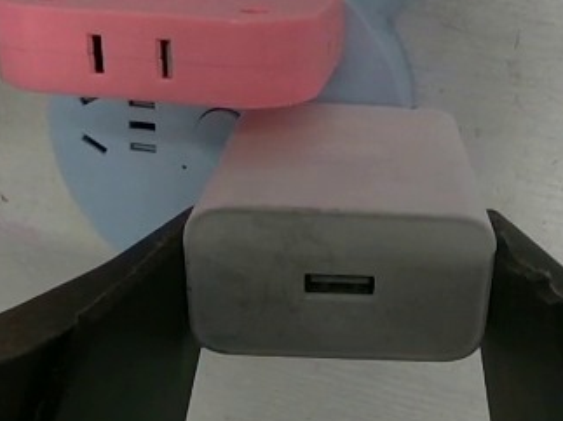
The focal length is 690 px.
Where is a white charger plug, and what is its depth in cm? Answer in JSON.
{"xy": [340, 239], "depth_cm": 11.3}
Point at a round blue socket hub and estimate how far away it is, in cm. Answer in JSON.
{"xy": [138, 160], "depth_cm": 19.0}
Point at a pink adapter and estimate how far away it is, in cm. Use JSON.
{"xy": [239, 44], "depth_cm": 12.0}
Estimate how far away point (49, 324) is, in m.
0.084
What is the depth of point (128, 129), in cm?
18.8
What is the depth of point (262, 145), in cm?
14.1
